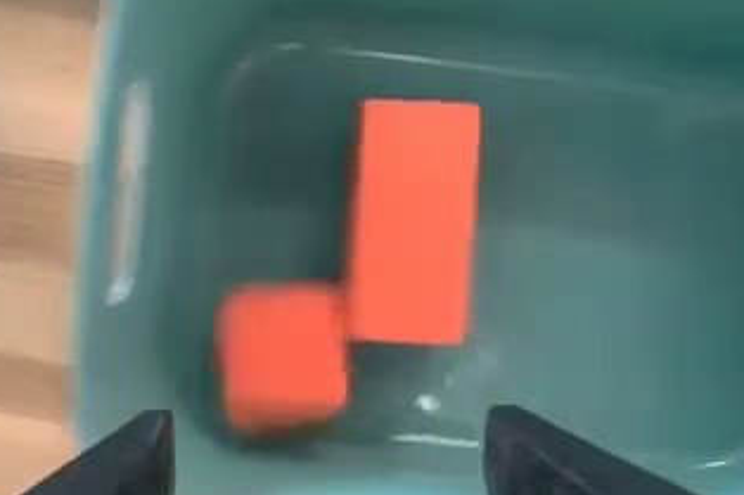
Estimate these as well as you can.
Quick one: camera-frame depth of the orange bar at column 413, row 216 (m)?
The distance between the lens and the orange bar at column 413, row 216 is 0.194 metres.
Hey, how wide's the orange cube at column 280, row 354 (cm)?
To fit around the orange cube at column 280, row 354, the fingers should spread 3.3 centimetres.
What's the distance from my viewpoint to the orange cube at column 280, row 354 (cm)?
From the viewpoint of this photo, the orange cube at column 280, row 354 is 19.4 centimetres away.
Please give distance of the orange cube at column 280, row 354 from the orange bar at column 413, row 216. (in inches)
distance from the orange cube at column 280, row 354 to the orange bar at column 413, row 216 is roughly 1.9 inches
